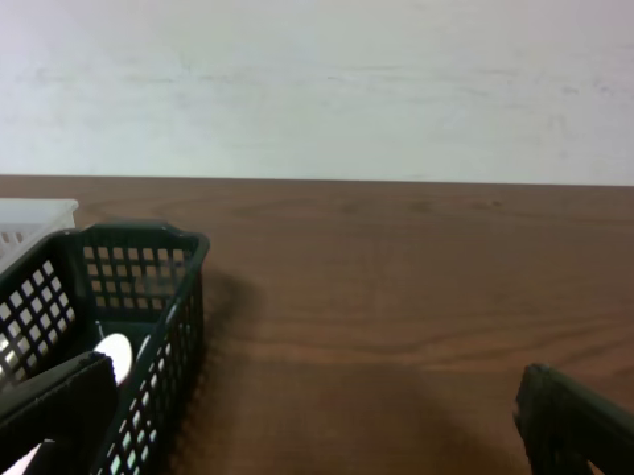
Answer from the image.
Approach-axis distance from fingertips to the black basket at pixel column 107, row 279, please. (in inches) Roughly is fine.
Around 9 in to go.
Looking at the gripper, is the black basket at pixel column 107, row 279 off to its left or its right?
I'd say left.
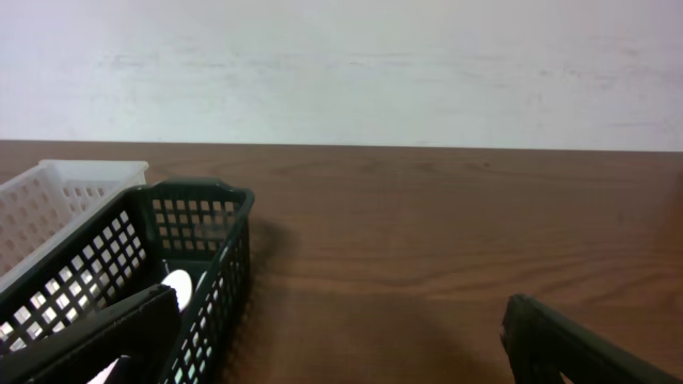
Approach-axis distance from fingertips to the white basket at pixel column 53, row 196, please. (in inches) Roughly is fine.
Around 10 in to go.
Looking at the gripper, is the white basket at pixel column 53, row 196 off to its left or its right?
I'd say left.
